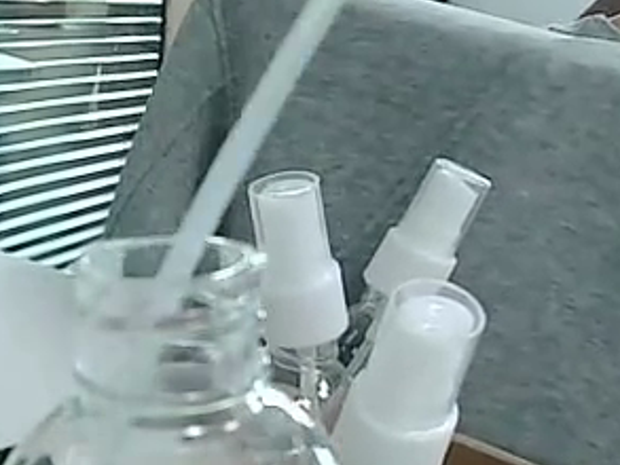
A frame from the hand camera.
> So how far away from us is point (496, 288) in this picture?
424 millimetres
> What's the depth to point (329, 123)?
475 millimetres
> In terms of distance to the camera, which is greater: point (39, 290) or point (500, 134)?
point (39, 290)
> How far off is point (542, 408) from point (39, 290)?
257 millimetres
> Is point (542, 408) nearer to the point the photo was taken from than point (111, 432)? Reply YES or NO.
NO
